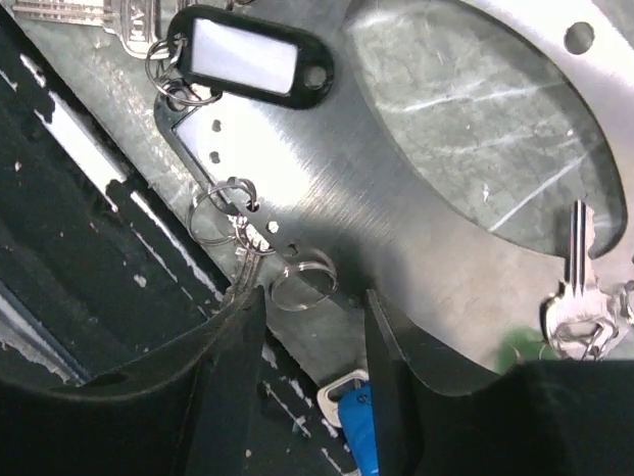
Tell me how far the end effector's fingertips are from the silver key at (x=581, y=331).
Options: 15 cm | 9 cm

9 cm

